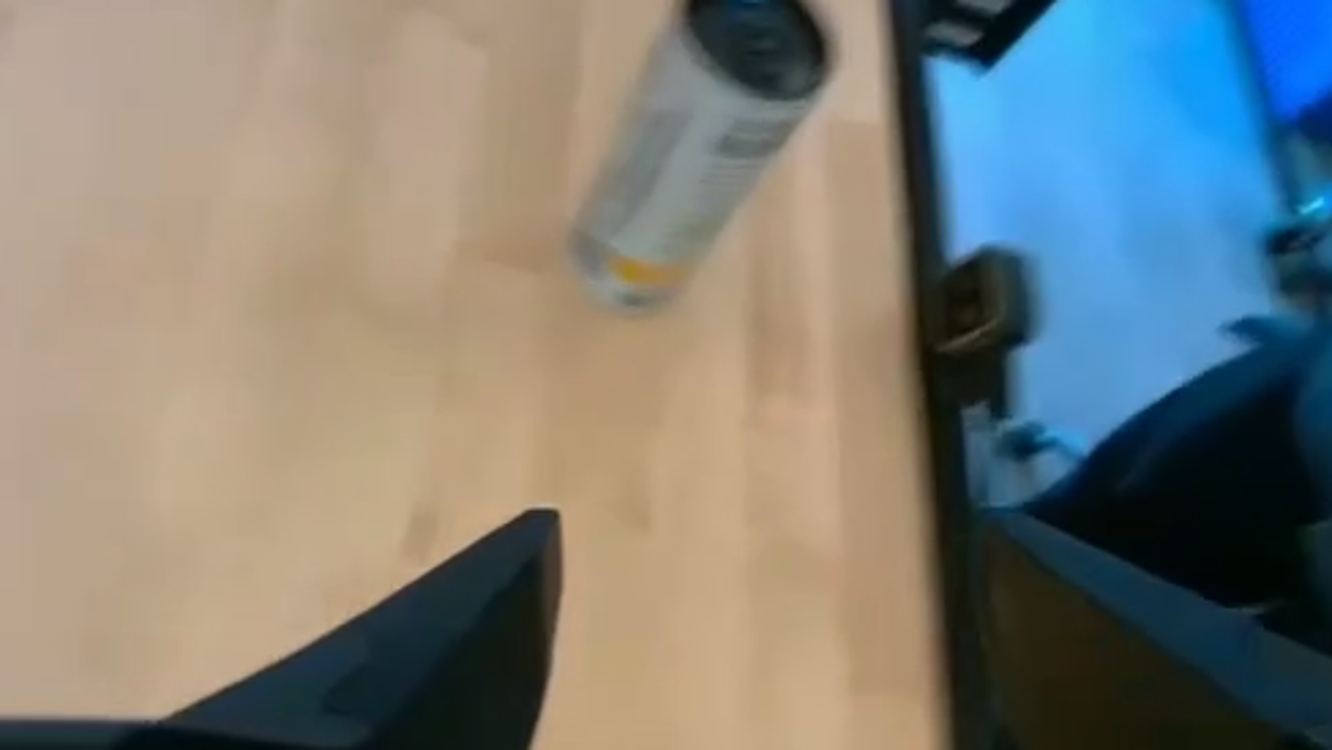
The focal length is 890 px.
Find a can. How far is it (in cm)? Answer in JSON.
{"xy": [738, 69], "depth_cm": 27.4}
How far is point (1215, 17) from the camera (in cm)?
230.6
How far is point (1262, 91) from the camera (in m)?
2.267
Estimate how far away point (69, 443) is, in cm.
30.9
